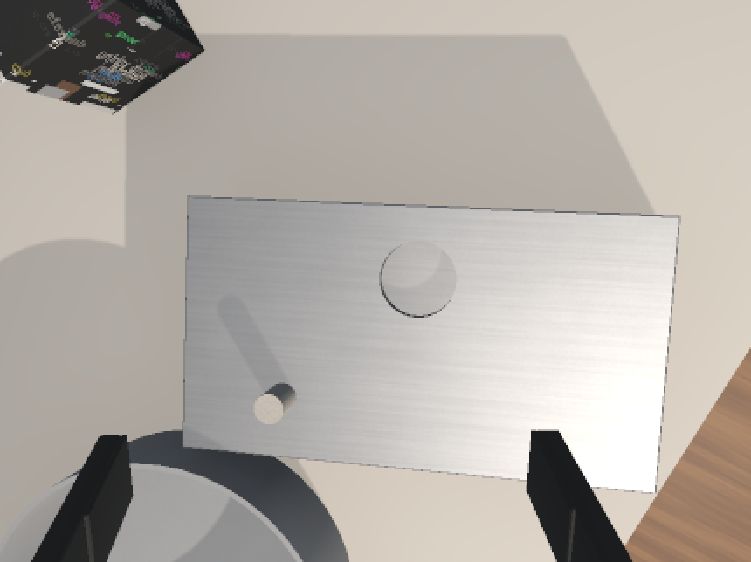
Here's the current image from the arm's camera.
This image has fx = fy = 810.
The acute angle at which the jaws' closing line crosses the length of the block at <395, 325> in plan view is 3 deg.
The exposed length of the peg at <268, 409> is 16 mm.
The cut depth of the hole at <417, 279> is 5 mm.
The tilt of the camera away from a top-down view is 9 deg.
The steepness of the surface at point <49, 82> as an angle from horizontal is 90 deg.
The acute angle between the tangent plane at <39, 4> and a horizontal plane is 0 deg.
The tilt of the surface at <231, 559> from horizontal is 0 deg.
